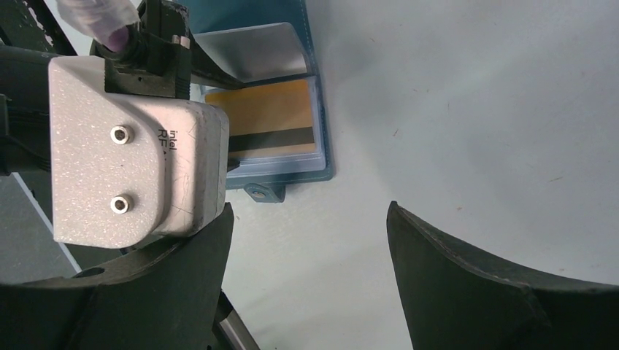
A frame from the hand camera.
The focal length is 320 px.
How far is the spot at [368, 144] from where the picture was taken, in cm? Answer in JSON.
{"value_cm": 24.6}

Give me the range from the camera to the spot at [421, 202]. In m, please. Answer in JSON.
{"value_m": 0.245}

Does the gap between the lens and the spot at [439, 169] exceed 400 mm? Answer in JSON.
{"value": false}

